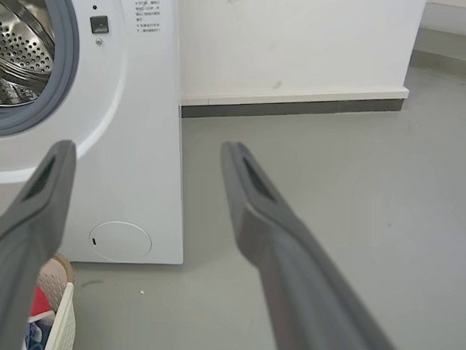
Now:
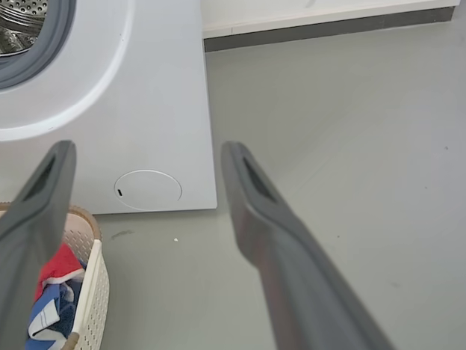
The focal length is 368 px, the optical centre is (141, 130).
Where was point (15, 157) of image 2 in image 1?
[0, 199]
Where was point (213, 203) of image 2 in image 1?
[179, 259]
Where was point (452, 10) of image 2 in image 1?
[401, 102]
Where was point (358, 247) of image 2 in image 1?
hidden
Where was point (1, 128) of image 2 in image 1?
out of view
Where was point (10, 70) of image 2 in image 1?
[10, 120]
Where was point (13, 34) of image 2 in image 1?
[10, 86]
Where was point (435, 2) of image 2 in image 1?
[387, 94]
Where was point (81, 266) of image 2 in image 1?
[52, 308]
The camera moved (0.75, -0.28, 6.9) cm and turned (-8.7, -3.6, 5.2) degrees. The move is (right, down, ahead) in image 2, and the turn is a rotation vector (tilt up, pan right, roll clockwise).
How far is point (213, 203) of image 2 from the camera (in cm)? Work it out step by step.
In image 1: (179, 259)
Lens distortion: small
Corrected for the turn = (179, 259) rotated by (8.7, 3.6, -5.2) degrees = (209, 195)
Parallax in y = 195 − 203 = -8 px, too small to triangulate
Depth ≈ 62.7 cm
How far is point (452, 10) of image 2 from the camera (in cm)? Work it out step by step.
In image 1: (401, 102)
Lens distortion: too large to triangulate
Depth ≈ 96.2 cm
